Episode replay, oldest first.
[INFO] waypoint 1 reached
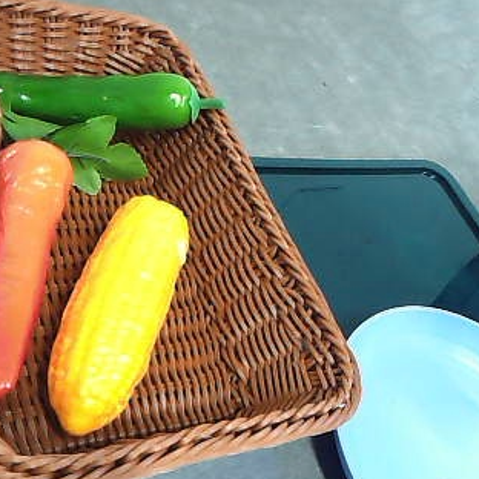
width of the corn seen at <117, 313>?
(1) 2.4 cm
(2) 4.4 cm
2

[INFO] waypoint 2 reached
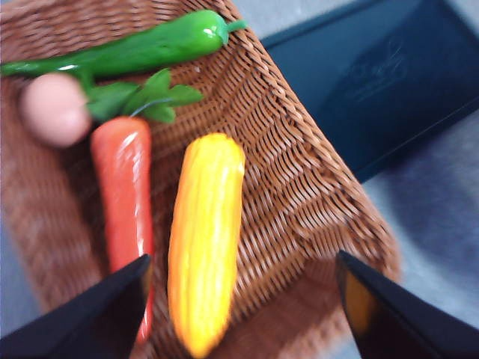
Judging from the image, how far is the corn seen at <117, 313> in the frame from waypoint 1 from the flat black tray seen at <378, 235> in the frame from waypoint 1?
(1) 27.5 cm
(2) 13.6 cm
1

